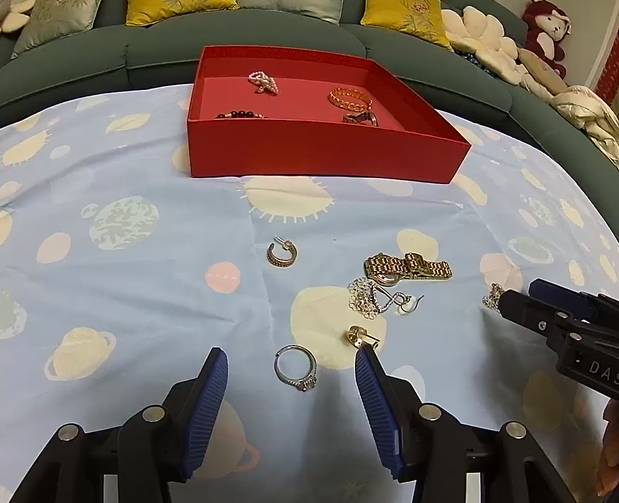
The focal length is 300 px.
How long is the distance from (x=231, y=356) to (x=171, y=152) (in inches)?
7.13

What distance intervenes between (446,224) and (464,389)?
135 millimetres

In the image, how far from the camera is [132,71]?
640mm

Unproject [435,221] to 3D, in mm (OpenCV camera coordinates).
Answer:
(103, -26, 233)

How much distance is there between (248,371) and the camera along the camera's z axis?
0.13m

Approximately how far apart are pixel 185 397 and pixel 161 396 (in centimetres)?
5.1

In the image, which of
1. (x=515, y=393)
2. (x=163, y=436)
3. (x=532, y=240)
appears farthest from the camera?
(x=532, y=240)

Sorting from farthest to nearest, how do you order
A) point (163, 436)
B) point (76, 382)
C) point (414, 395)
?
1. point (76, 382)
2. point (414, 395)
3. point (163, 436)

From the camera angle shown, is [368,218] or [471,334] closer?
[471,334]

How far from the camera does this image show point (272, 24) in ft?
2.44

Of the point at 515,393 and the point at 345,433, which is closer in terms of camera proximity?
the point at 345,433

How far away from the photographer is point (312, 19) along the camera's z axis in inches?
33.59

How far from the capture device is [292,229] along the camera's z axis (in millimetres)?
194

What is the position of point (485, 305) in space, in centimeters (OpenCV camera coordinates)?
(12.5, 3.5, 18.8)

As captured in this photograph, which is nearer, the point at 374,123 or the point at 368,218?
the point at 368,218

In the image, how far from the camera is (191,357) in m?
0.13

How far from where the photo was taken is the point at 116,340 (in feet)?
0.42

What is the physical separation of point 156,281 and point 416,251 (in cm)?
16.9

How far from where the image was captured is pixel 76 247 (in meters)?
0.16

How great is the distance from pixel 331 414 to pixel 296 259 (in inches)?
3.58

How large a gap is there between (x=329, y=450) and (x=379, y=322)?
75 millimetres

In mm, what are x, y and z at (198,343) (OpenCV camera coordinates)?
(-54, 45, 138)

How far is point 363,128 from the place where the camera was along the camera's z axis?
0.688 feet
